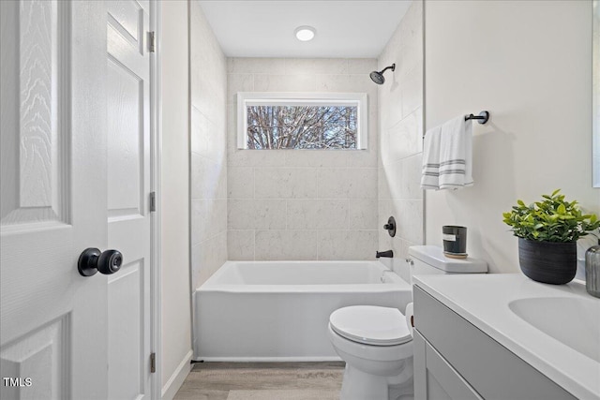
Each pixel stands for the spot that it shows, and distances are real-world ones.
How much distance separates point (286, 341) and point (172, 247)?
1.00m

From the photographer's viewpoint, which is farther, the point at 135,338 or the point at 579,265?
the point at 135,338

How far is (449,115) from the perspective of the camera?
65.1 inches

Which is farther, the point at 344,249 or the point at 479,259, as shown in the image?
the point at 344,249

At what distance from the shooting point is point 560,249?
2.75 feet

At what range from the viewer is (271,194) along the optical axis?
2969 mm

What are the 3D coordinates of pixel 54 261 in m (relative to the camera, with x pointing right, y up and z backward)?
(-0.48, -0.12, -0.58)

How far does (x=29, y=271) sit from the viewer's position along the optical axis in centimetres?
53

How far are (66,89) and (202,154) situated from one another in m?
1.61

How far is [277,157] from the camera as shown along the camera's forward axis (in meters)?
2.98

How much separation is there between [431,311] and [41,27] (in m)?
1.11

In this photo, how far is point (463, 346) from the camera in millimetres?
671

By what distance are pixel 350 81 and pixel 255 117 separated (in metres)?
1.02

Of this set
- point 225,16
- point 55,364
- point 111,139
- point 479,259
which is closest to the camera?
point 55,364

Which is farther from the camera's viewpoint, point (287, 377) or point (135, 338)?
point (287, 377)

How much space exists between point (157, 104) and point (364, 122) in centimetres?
206

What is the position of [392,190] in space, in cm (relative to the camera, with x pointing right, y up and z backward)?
(80, 8, -257)

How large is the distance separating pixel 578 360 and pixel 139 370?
1538 mm

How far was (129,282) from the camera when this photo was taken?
4.14 feet

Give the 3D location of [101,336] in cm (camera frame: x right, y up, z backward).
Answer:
(-48, -33, -72)

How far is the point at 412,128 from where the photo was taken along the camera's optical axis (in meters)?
2.12

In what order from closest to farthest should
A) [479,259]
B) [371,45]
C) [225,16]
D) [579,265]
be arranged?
1. [579,265]
2. [479,259]
3. [225,16]
4. [371,45]

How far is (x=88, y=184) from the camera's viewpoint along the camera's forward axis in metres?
0.68
